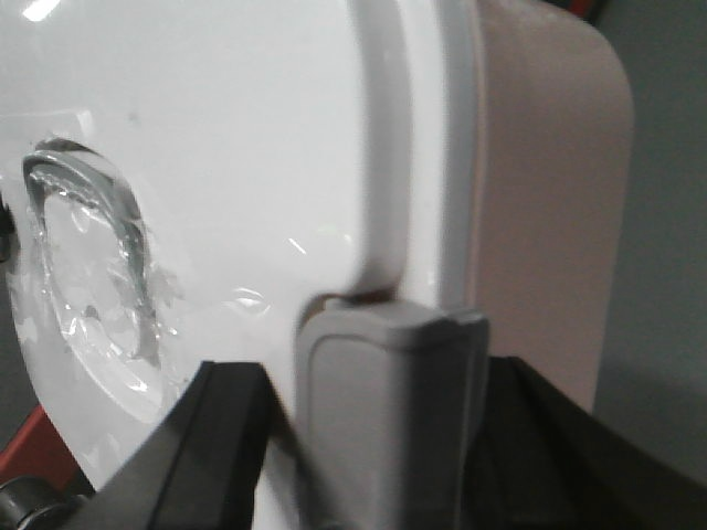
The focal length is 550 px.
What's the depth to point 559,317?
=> approx. 118mm
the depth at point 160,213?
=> approx. 127mm
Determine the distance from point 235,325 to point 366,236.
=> approx. 38mm
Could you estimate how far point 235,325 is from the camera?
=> approx. 110mm
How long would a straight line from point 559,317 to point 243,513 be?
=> approx. 75mm
